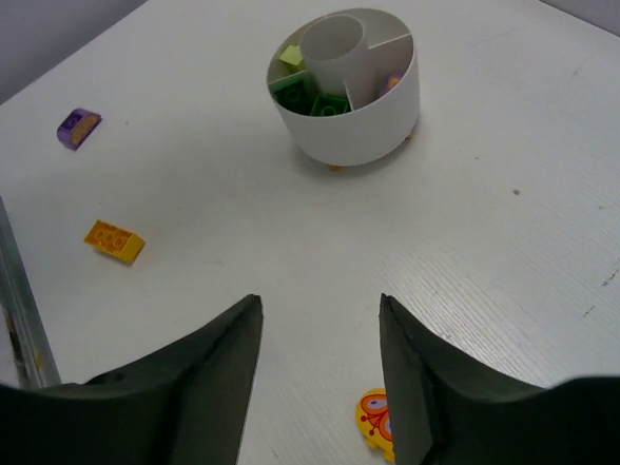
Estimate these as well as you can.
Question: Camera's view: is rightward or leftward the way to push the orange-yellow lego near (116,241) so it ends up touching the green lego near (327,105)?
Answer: Rightward.

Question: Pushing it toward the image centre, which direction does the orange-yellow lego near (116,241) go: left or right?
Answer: Right.

